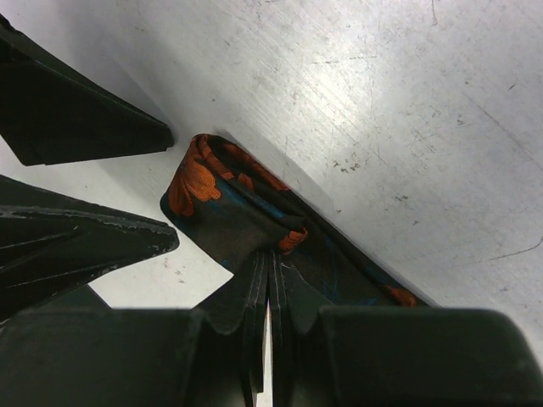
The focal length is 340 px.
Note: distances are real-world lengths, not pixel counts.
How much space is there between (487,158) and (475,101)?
21 mm

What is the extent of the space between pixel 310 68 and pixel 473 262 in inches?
4.04

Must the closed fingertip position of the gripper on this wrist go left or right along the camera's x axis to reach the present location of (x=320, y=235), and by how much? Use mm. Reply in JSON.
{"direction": "right", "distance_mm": 26}

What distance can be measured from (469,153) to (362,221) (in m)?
0.051

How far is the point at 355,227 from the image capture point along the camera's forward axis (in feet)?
0.505

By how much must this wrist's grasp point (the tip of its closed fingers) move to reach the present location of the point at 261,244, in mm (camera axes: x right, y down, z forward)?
(-1, 0, -2)

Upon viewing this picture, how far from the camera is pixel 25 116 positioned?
0.149m

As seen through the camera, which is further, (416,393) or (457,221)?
(457,221)

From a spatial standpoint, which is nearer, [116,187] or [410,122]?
[410,122]

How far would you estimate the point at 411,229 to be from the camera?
142 mm

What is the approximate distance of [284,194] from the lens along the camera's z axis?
0.512ft

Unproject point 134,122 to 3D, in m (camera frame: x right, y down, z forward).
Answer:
(-0.067, -0.039, 0.164)

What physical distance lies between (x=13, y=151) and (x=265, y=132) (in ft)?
0.408

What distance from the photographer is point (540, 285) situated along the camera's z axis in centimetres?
12.8

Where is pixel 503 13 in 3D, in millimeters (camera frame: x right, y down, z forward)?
(70, -56, 99)

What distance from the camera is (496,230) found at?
0.126 m

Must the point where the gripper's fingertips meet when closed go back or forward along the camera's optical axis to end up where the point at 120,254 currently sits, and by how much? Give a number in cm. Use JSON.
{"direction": "back", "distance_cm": 2.2}

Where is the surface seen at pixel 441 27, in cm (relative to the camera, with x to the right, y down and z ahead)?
(5.6, -5.7, 10.7)

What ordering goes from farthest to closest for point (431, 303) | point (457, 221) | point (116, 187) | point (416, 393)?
point (116, 187) > point (431, 303) > point (457, 221) > point (416, 393)

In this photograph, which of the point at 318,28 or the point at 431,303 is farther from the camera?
the point at 431,303

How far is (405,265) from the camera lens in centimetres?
15.1

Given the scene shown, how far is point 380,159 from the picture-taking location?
13.5cm

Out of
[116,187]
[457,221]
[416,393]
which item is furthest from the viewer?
[116,187]

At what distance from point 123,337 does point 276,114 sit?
12.8cm

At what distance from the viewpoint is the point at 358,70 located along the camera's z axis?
4.87 inches

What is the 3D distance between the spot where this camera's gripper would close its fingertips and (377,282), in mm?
55

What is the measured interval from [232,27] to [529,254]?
147 millimetres
